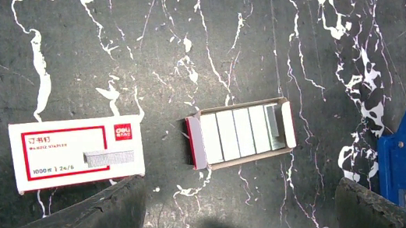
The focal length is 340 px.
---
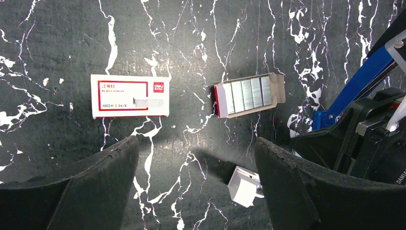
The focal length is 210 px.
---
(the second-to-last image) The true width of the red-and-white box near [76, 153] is 37mm.
